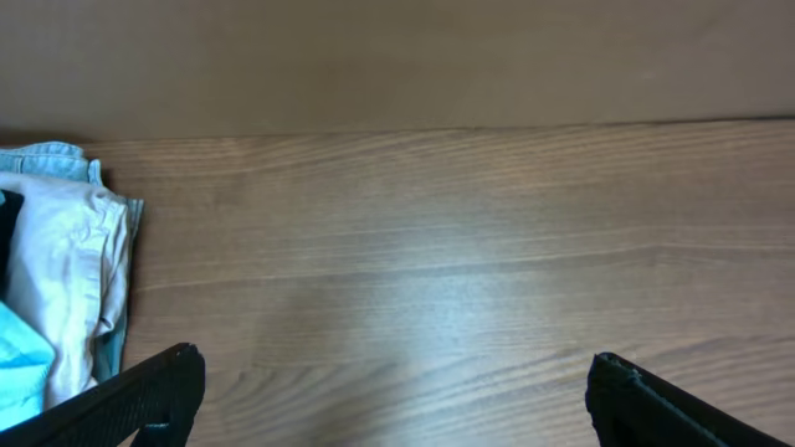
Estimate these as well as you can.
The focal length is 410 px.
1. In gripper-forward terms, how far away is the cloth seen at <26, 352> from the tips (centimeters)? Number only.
14.8
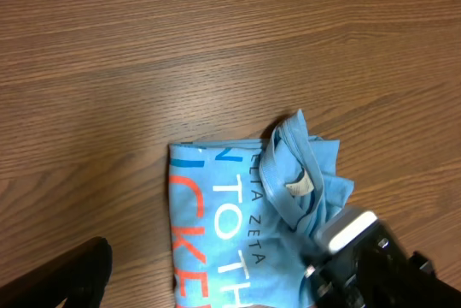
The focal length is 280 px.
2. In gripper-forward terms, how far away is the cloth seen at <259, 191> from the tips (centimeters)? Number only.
19.9
